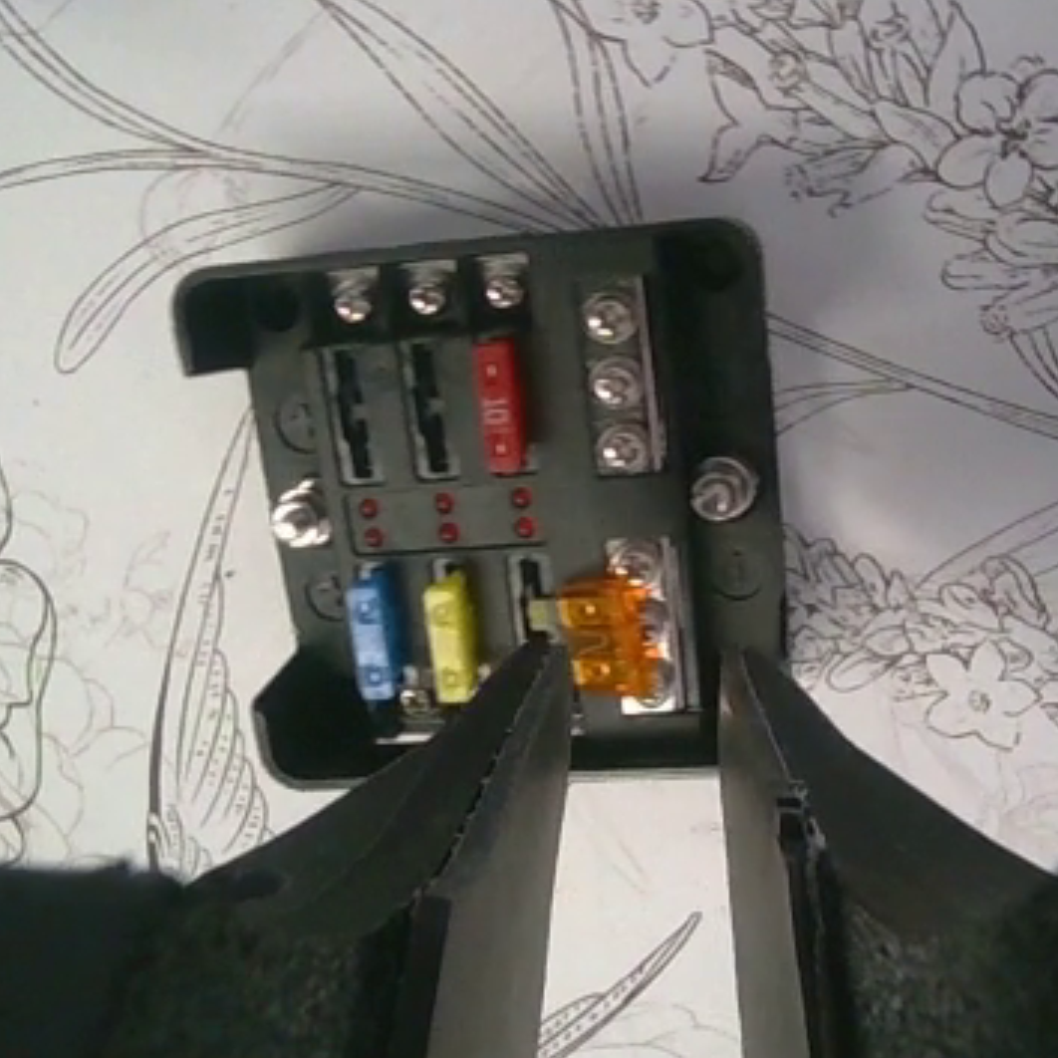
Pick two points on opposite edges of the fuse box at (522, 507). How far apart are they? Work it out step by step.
Physical size ≈ 8.1 cm
Endpoints: (274, 531), (777, 484)
Size in pixels = √((777 − 274)² + (531 − 484)²) = 505 px
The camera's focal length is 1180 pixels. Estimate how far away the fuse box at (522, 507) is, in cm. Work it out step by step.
Depth = focal length × physical size / size in pixels = 1180 × 8.1 / 505 = 18.9 cm
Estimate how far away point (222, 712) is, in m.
0.231
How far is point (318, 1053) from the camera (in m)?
0.052
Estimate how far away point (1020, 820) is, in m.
0.219
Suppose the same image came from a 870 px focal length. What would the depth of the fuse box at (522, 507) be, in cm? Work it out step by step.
Depth = focal length × physical size / size in pixels = 870 × 8.1 / 505 = 14.0 cm
